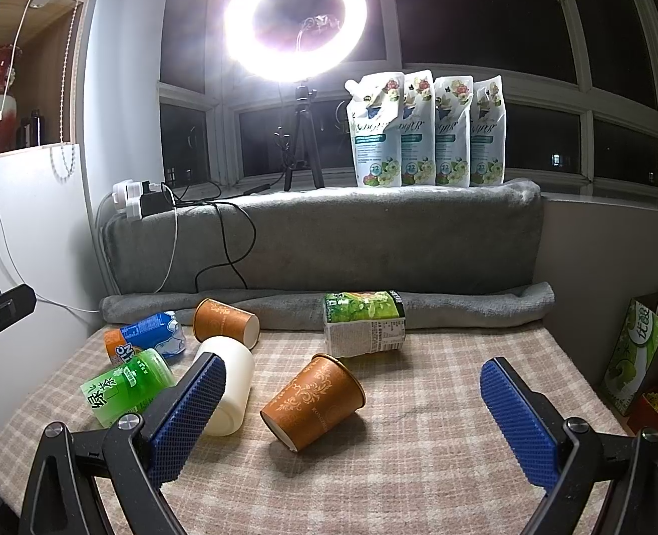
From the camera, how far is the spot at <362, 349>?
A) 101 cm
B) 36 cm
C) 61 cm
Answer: B
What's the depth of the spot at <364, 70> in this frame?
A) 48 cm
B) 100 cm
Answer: B
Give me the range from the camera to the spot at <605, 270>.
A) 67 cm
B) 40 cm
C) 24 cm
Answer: B
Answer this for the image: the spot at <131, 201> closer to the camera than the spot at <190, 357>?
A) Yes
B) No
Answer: B
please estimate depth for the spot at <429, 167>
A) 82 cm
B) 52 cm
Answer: B
